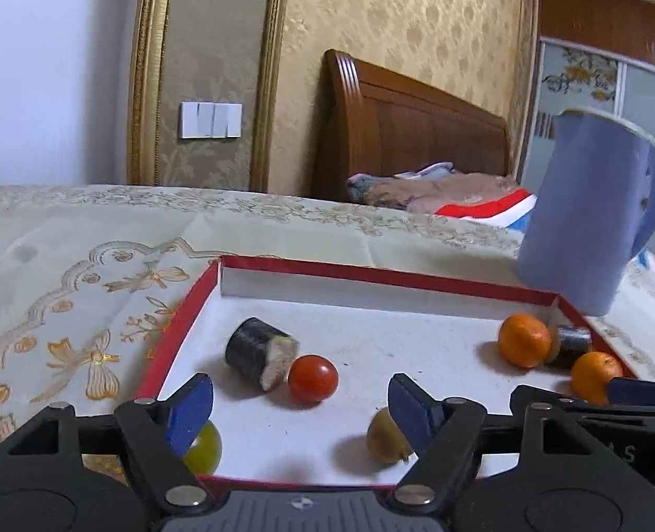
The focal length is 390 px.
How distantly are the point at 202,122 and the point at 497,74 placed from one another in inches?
82.77

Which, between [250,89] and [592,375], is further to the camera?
[250,89]

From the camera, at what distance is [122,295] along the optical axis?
280 millimetres

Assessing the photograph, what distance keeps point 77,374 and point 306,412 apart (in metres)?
0.134

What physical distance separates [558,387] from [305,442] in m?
0.195

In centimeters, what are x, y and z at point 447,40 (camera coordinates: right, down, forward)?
(59.5, -109.4, 160.8)

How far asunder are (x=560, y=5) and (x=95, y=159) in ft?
12.672

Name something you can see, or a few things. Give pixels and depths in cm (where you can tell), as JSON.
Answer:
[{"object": "embroidered tablecloth", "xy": [45, 306], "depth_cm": 24.4}, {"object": "red tomato", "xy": [313, 379], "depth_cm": 20.1}, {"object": "blue kettle", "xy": [592, 212], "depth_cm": 36.1}, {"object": "brownish-yellow fruit", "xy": [386, 444], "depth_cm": 16.9}, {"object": "red-rimmed white tray", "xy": [357, 274], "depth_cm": 30.6}, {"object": "green fruit", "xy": [204, 446]}]

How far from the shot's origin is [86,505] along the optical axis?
0.047m

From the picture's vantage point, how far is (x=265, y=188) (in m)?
1.085

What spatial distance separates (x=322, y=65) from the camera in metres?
1.133

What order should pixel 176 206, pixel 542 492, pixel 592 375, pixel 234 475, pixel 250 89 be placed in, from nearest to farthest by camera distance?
pixel 542 492 → pixel 234 475 → pixel 592 375 → pixel 176 206 → pixel 250 89

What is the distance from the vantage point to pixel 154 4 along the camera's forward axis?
639 millimetres

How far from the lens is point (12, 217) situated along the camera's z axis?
39.8 cm

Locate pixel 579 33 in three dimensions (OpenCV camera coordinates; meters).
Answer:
(2.283, -2.098, 2.480)

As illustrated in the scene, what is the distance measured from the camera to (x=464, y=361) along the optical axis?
10.38 inches

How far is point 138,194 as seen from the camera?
0.536 metres
